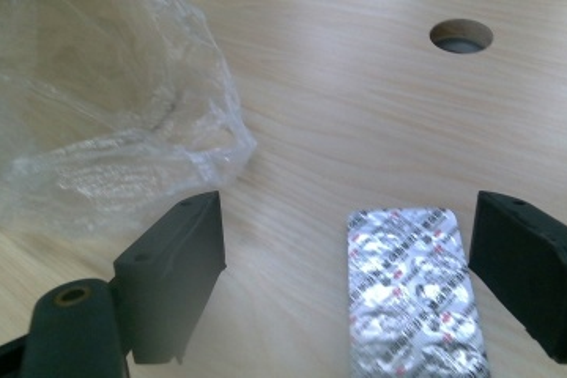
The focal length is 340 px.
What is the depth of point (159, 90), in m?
0.241
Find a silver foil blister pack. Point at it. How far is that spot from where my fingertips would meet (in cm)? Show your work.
Where the fingertips would meet: pixel (344, 208), depth ≈ 11.2 cm
Silver foil blister pack: pixel (416, 336), depth ≈ 14.7 cm
Forward = object depth - fingertip depth = 14.7 - 11.2 = 3.5 cm
Right of the fingertips ≈ 3.4 cm
Down from the fingertips ≈ 5.7 cm
Total distance = √(forward² + right² + down²) = √(3.5² + 3.4² + 5.7²) = 7.5 cm
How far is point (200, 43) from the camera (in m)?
0.227
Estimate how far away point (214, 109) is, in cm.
23.8
